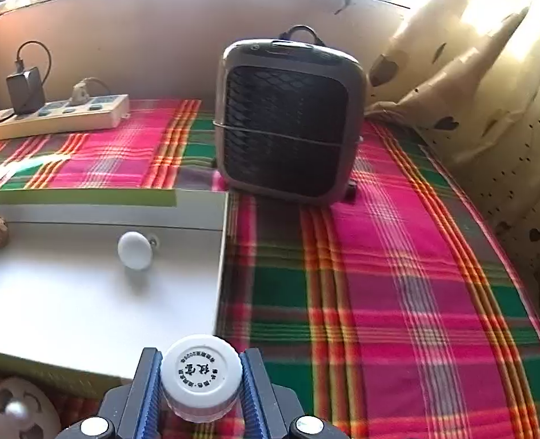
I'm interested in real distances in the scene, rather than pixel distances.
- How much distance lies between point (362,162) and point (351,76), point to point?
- 174 millimeters
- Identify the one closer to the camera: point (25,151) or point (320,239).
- point (320,239)
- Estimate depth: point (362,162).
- 403 millimeters
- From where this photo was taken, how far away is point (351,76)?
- 239 millimeters
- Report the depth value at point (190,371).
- 102 millimeters
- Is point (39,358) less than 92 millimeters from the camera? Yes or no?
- no
